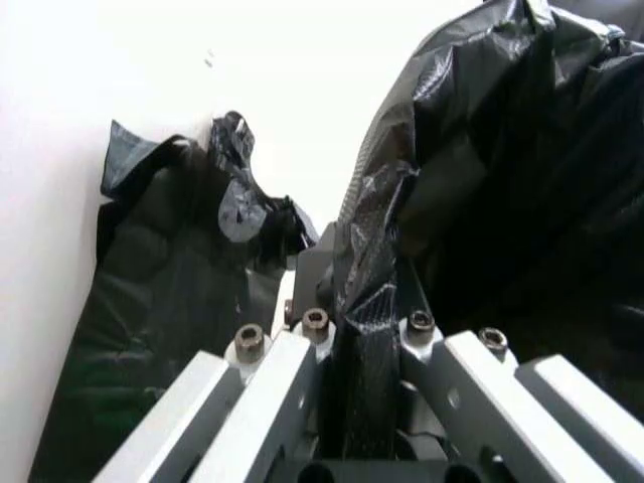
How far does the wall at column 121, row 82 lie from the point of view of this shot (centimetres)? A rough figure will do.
Approximately 39 centimetres
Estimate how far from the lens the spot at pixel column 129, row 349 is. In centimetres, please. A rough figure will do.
Approximately 38 centimetres
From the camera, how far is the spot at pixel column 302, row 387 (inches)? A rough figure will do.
Approximately 3 inches
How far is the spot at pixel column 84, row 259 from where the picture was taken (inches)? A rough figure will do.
Approximately 15 inches
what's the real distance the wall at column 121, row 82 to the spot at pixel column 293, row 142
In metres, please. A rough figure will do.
Approximately 0.35 metres
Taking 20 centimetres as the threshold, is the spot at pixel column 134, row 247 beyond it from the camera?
Yes
